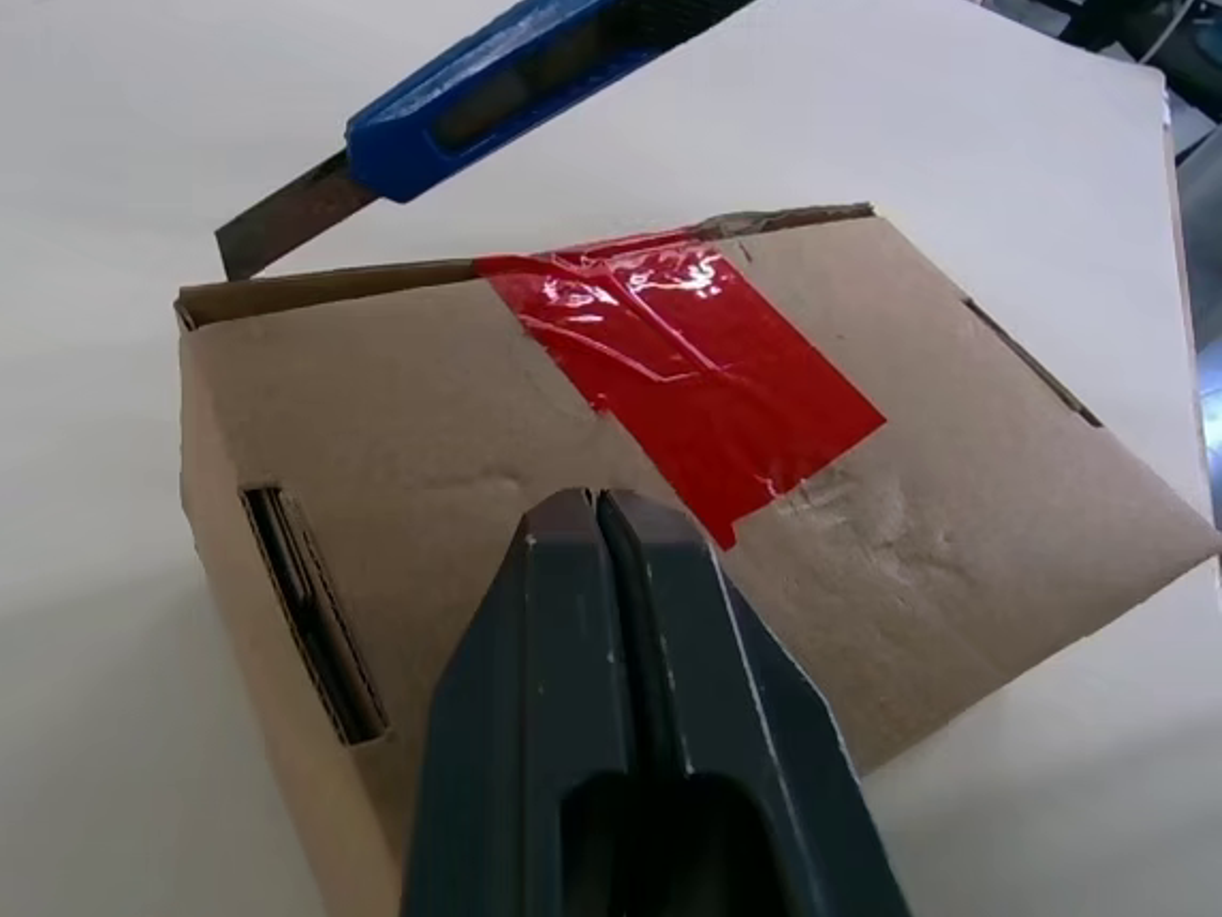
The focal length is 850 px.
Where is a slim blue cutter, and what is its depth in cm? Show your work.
Location: (550, 63)
Edge pixels: (486, 26), (542, 122)
Span in pixels = sqrt((542 - 486)^2 + (122 - 26)^2) = 111 px
Physical span: about 1.5 cm
Depth = focal length * physical span / span in pixels = 850 * 1.5 / 111 = 11.5 cm
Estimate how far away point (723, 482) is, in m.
0.121
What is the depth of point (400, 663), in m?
0.090
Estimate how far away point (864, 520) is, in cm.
12.2
